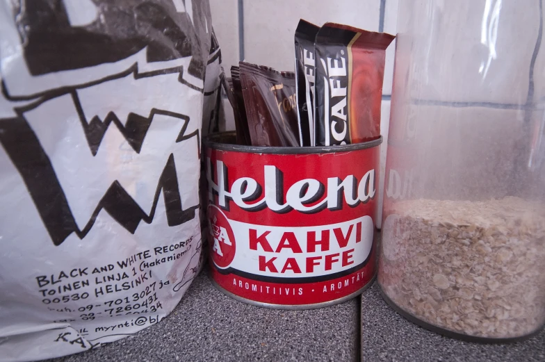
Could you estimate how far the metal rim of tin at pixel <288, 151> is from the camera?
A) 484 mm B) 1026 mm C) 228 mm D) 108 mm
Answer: C
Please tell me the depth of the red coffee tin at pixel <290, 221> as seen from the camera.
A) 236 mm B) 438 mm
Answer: A
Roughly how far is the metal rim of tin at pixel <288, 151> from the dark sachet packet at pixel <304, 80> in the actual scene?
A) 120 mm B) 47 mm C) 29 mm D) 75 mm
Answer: B
